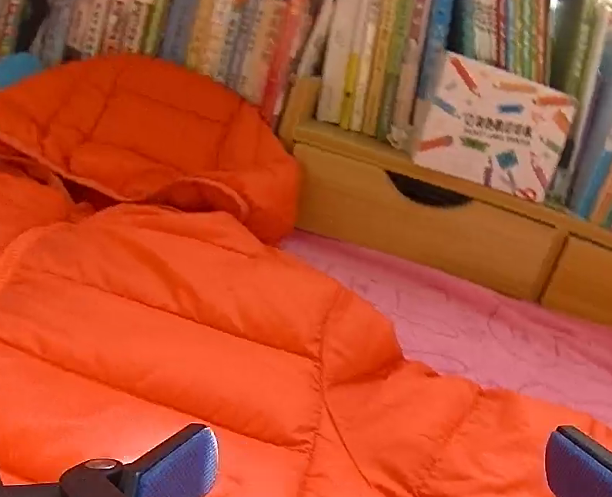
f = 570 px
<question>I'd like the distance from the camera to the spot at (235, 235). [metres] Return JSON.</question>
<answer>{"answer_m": 0.326}</answer>
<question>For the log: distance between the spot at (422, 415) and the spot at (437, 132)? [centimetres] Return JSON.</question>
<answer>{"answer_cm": 26.6}</answer>
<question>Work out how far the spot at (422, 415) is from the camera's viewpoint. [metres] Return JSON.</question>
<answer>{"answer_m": 0.250}</answer>
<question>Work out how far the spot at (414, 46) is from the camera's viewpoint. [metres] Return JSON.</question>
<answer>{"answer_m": 0.496}</answer>
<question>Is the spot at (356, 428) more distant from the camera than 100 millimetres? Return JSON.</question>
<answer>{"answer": true}</answer>
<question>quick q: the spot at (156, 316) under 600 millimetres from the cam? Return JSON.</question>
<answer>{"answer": true}</answer>
